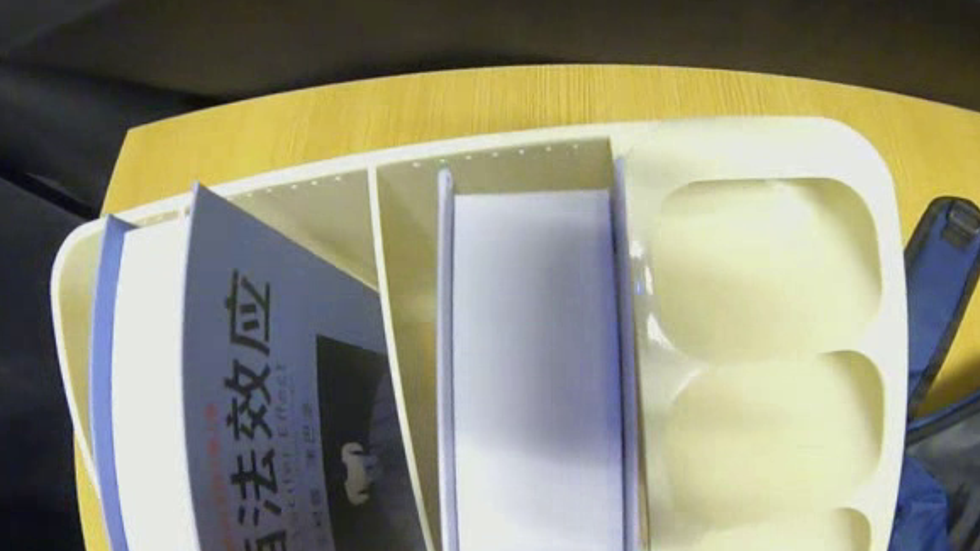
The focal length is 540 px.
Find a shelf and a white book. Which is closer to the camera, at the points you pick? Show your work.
Shelf: at (823, 183), depth ≈ 13.7 cm
White book: at (540, 487), depth ≈ 9.9 cm
Comparison: 9.9 < 13.7
Closer: white book
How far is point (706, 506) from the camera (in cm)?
15.2
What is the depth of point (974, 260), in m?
0.281
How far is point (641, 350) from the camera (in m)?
0.144
